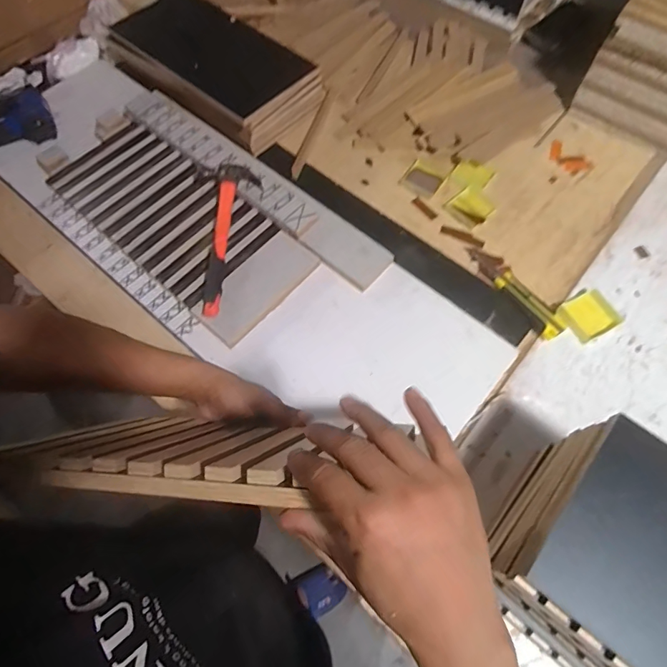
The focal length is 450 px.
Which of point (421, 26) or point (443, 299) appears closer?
point (443, 299)

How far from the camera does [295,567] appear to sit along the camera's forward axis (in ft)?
4.047

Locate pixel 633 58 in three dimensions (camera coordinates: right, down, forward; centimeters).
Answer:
(48.0, -44.0, 72.1)

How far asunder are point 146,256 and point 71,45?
51.2cm

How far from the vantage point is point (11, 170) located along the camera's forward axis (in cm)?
76.4

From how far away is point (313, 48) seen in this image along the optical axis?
90.2 centimetres

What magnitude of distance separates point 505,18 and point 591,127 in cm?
28.3

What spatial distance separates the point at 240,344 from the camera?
24.91 inches

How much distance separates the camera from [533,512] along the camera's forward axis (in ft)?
1.464

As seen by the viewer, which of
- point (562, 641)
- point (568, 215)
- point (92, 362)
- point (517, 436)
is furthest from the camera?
point (568, 215)

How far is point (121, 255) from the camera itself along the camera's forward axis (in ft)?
2.249

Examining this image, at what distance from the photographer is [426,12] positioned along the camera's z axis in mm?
930

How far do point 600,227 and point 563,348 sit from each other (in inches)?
9.69

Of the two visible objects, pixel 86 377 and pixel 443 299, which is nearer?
pixel 86 377

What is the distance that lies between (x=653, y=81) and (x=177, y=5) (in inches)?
33.50

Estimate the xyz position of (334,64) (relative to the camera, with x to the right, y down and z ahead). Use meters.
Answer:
(0.002, -0.530, 0.891)

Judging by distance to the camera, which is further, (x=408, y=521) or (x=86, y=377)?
(x=86, y=377)

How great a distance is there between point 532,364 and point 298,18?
843mm

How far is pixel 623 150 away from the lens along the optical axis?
0.808 meters

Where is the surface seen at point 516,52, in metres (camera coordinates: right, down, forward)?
(0.363, -0.558, 0.896)

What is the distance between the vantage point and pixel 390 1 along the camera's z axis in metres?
0.961

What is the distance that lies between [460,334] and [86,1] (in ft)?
3.148

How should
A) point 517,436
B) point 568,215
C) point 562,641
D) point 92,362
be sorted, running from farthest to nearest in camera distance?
point 568,215 → point 517,436 → point 562,641 → point 92,362
